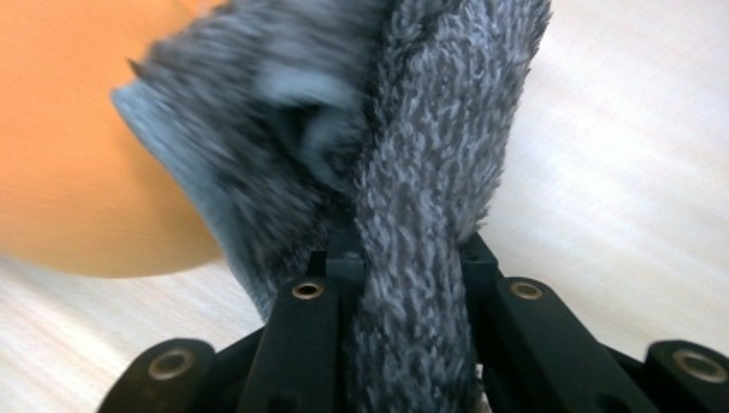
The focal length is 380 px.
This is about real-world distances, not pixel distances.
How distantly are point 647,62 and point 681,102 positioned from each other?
0.022 m

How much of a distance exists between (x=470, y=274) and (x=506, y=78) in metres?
0.042

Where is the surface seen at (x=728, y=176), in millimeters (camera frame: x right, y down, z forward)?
(145, -12, 148)

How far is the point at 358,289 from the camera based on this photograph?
0.077 meters

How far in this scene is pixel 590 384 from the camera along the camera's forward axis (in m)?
0.049

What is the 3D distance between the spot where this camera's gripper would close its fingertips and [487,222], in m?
0.054

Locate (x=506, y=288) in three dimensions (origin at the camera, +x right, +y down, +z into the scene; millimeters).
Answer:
(28, 16, 73)

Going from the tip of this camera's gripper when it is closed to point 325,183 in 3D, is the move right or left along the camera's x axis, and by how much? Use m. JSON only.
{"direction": "left", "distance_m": 0.019}

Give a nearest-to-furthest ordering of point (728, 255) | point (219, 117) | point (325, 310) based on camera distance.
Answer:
point (325, 310) → point (219, 117) → point (728, 255)

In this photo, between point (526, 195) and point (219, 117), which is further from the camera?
point (526, 195)

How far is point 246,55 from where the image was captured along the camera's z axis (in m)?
0.085

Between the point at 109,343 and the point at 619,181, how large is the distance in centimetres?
21.4

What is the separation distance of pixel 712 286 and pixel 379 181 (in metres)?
0.147

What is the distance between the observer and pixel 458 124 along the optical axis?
0.254 feet

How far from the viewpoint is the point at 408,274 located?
71 mm

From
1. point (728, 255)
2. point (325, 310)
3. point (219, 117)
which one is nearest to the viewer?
point (325, 310)

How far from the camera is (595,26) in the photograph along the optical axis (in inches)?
6.40

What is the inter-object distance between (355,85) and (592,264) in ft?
0.387

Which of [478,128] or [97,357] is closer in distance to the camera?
[478,128]

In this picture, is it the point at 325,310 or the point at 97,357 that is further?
the point at 97,357

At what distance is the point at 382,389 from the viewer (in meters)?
0.066

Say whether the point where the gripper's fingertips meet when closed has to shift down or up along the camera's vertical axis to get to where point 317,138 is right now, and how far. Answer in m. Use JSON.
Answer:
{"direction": "up", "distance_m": 0.023}

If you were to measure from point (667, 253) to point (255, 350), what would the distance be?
0.157 m

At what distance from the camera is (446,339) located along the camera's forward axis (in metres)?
0.068

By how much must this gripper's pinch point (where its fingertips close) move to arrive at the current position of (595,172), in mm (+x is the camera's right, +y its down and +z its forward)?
(85, -20, 38)

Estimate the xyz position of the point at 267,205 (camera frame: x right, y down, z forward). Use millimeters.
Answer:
(-25, 0, 97)

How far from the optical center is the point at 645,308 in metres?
0.141
